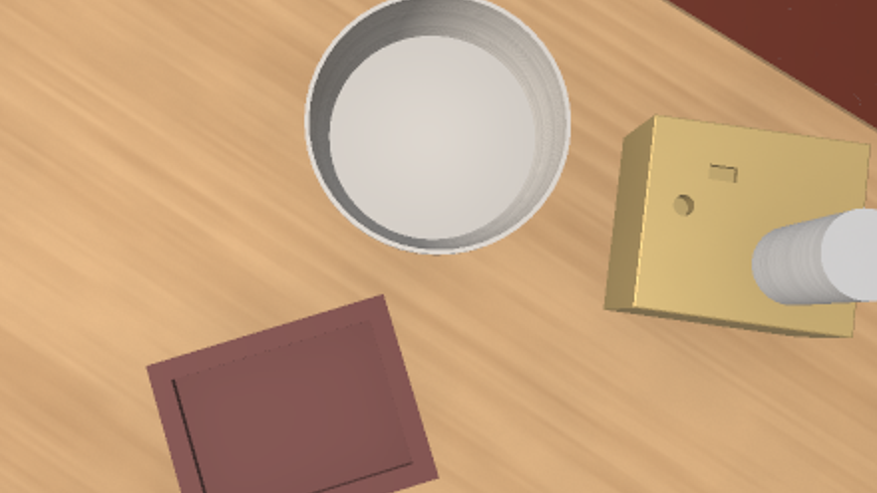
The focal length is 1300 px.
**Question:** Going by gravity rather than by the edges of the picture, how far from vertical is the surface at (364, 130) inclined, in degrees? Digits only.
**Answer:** 90

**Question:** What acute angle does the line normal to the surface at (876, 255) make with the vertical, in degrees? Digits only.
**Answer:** 0

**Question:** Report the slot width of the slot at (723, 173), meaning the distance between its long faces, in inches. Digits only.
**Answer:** 0.2

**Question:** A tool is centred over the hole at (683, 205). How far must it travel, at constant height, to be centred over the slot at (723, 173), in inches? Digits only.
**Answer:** 0.7

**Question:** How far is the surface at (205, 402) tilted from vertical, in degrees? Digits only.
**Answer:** 90

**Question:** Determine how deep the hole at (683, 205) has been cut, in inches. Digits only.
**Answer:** 0.4

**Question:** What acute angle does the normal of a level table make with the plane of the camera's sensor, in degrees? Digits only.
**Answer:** 85

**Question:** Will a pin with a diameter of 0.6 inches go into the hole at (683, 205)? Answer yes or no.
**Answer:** no

